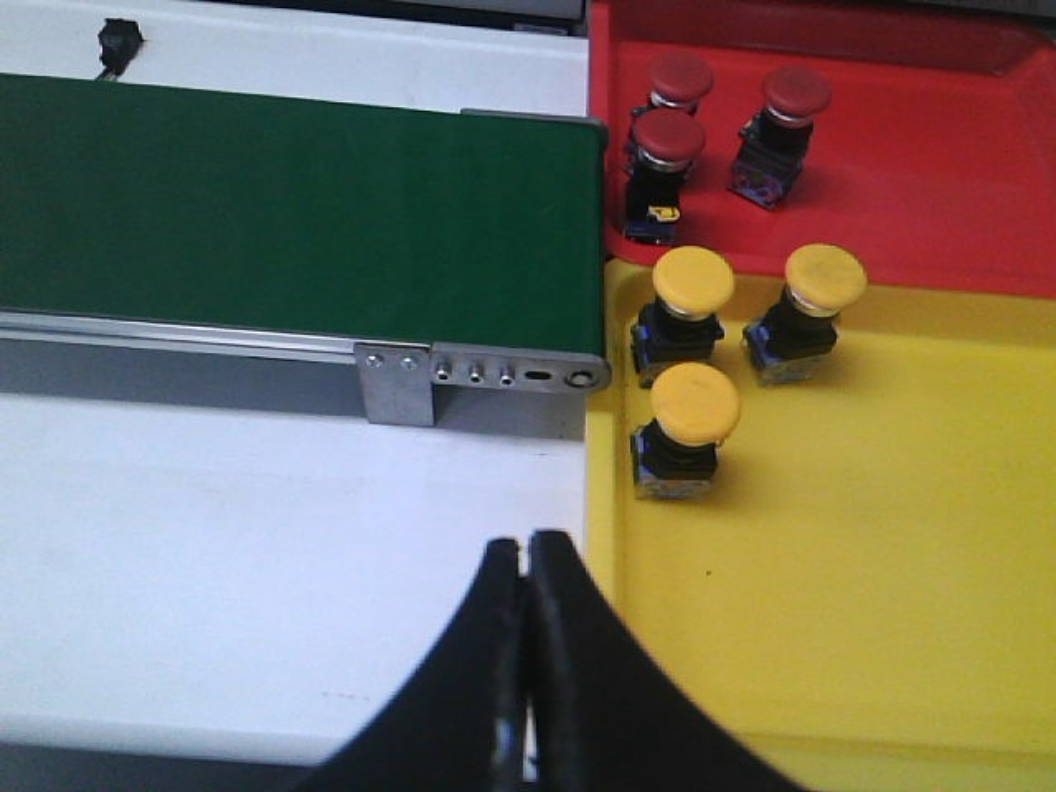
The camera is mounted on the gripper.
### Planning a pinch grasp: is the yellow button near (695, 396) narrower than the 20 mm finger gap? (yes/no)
No.

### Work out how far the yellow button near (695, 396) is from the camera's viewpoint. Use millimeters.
339

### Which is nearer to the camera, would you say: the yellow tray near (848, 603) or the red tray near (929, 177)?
yellow tray

